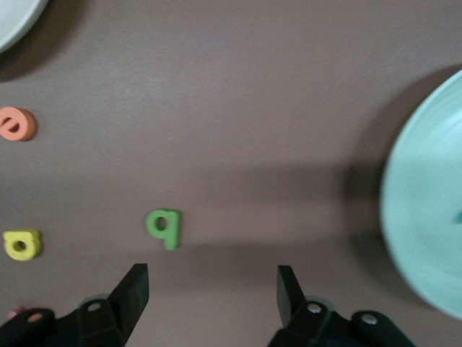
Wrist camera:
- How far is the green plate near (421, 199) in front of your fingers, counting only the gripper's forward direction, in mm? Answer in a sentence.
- The remaining forward travel before the fingers are even with the green plate near (421, 199) is 50mm.
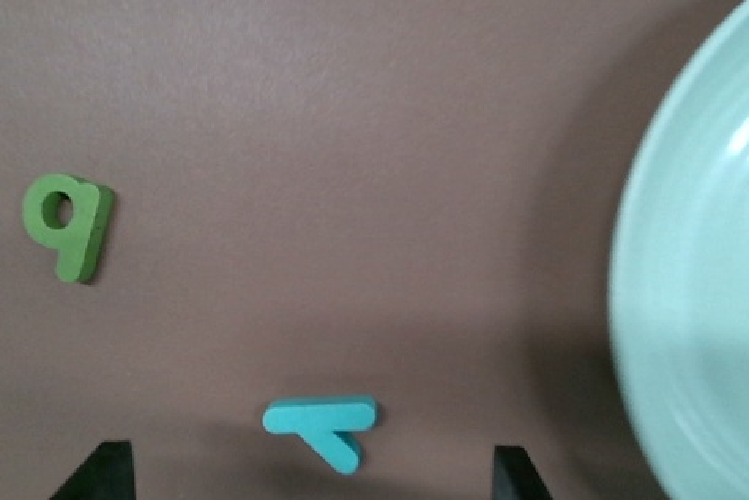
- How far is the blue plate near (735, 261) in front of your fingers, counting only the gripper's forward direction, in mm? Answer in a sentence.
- The remaining forward travel before the fingers are even with the blue plate near (735, 261) is 17mm.
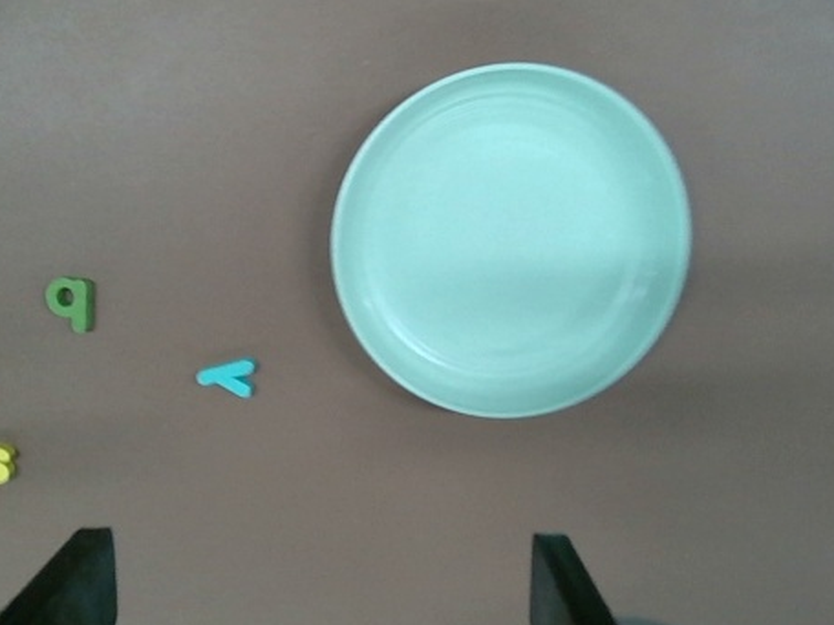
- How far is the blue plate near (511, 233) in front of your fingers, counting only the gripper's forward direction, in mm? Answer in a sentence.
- The remaining forward travel before the fingers are even with the blue plate near (511, 233) is 256mm.
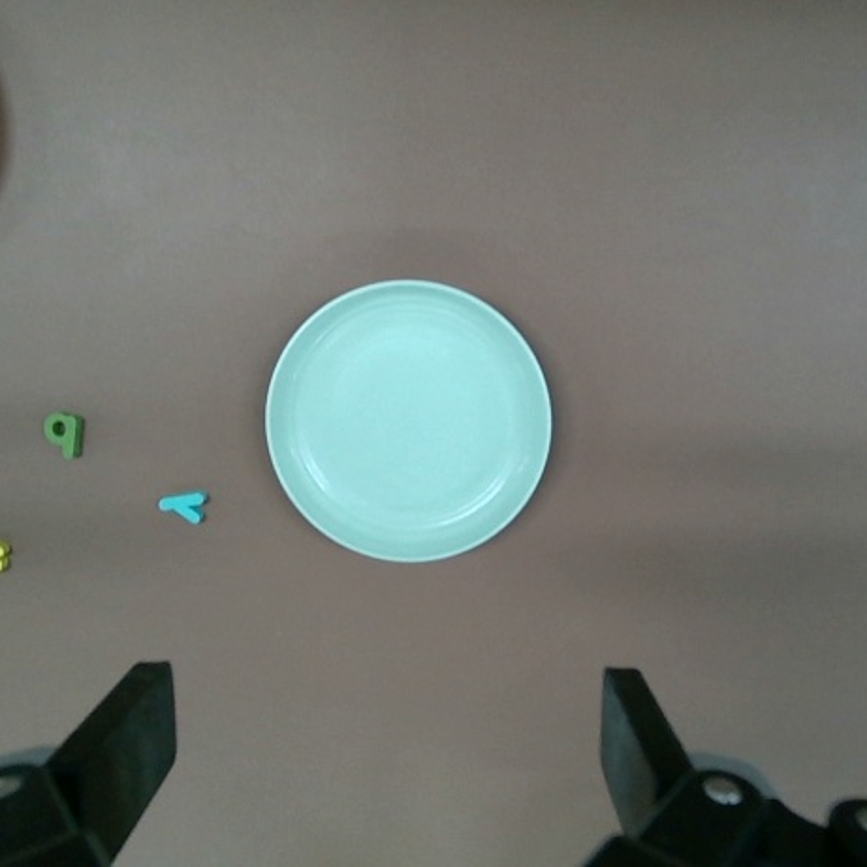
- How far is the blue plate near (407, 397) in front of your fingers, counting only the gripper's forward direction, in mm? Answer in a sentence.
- The remaining forward travel before the fingers are even with the blue plate near (407, 397) is 366mm.
